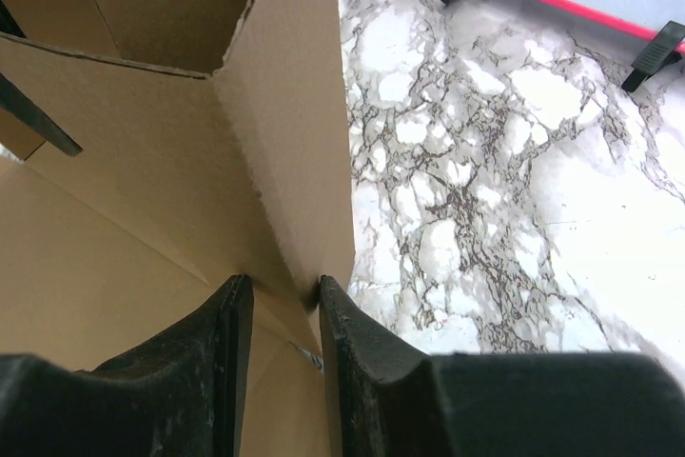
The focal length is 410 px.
Question: Should an alarm that triggers when the black clip at [659, 54] is left of the gripper in the camera view stay silent?
Answer: yes

Question: From the camera's view, is it false that the black clip at [659, 54] is to the left of the gripper?
Answer: yes

Question: Compared with the left side of the image, does the right side show more or less of the box at [66, 251]?
Answer: less

